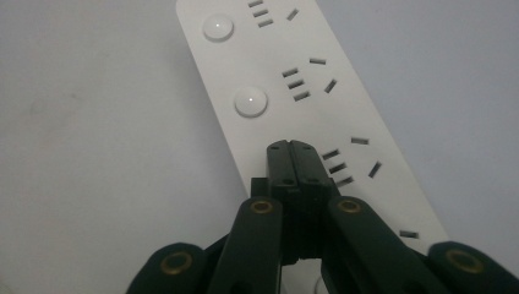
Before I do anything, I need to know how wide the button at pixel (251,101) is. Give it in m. 0.014 m
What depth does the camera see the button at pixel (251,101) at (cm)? 11.6 cm
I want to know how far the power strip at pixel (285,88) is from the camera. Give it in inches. 4.7 in
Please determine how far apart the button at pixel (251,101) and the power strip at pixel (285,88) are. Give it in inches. 0.6 in
